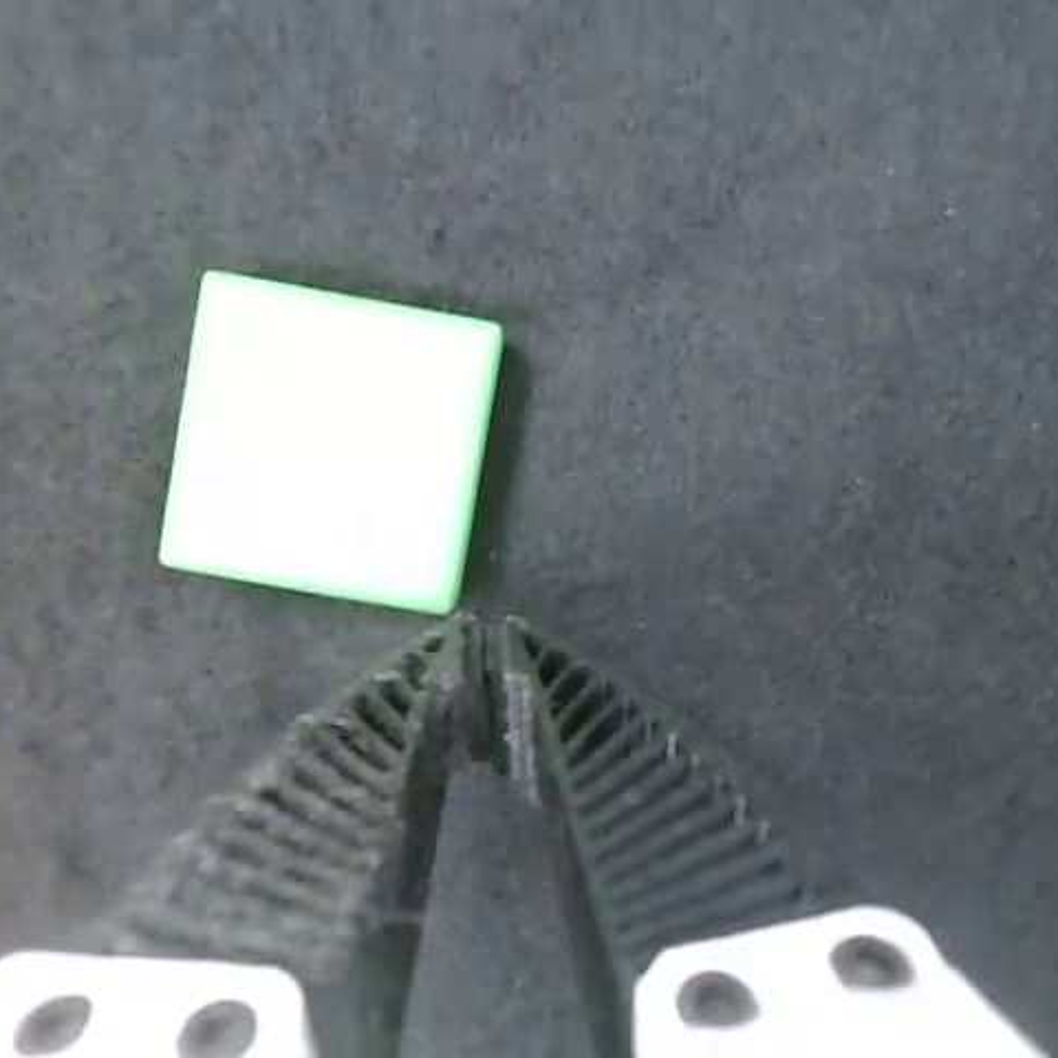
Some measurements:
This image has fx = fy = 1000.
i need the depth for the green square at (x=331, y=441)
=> 12.0 centimeters
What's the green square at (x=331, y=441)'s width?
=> 3.6 centimeters
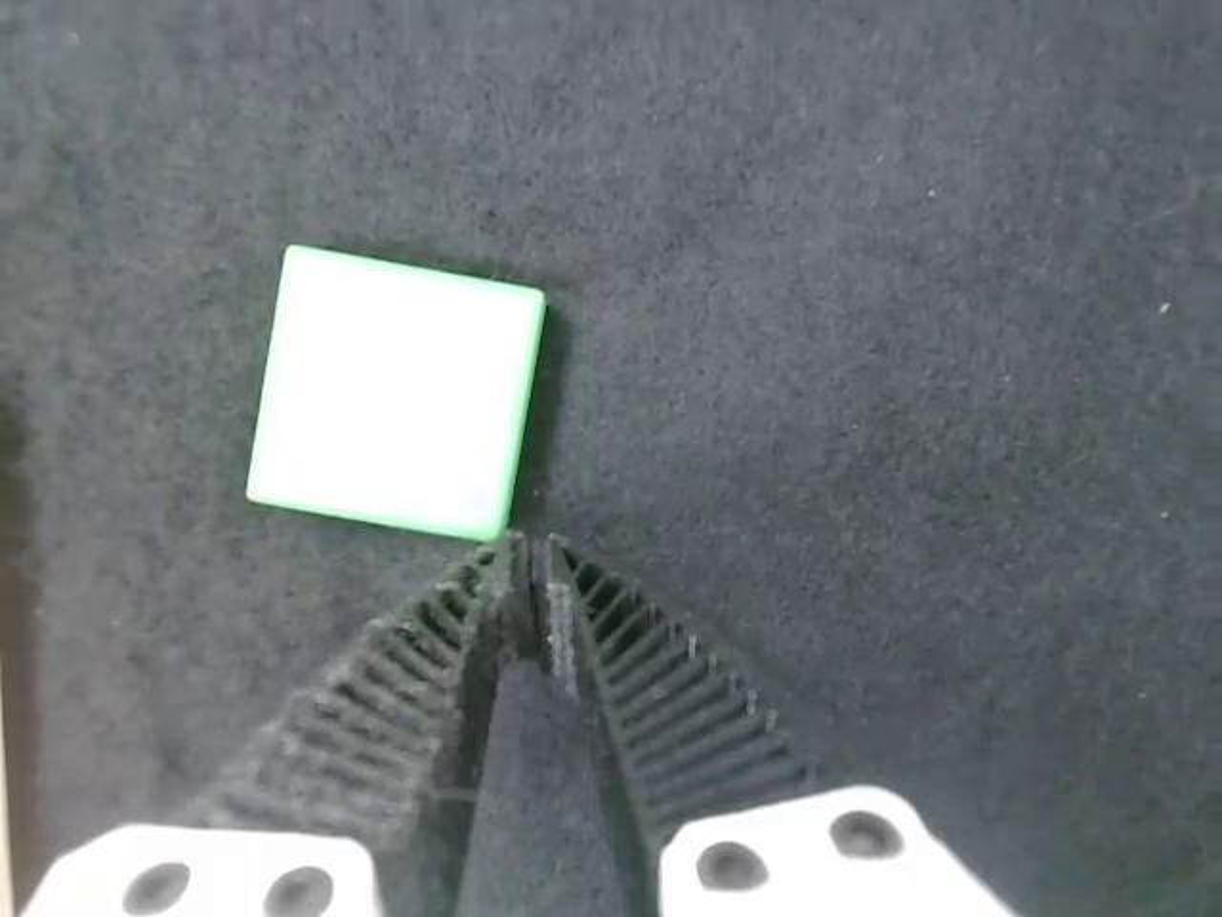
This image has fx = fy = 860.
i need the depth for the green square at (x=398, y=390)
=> 12.0 centimeters
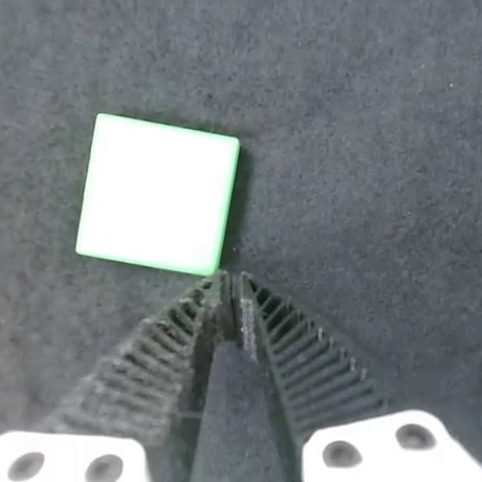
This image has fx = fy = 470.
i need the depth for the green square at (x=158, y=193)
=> 12.0 centimeters
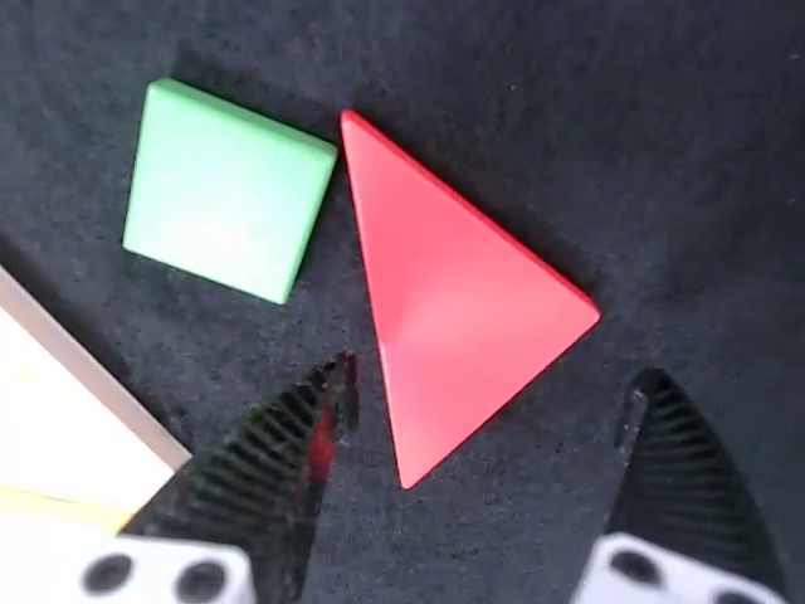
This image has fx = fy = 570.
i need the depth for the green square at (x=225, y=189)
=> 11.4 centimeters
